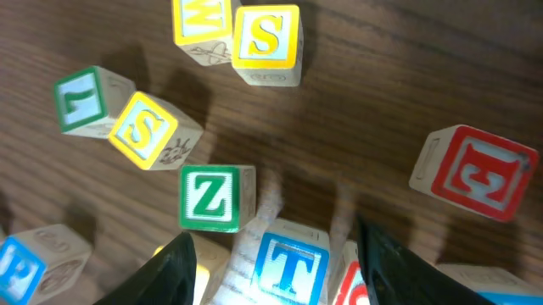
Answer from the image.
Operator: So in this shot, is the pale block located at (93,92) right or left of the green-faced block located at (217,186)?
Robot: left
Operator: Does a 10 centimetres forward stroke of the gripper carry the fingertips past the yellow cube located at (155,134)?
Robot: yep
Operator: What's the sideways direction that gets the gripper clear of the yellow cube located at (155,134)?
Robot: right
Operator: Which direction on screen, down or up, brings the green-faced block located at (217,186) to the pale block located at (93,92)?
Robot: up
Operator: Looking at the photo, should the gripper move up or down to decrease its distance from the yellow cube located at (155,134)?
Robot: up
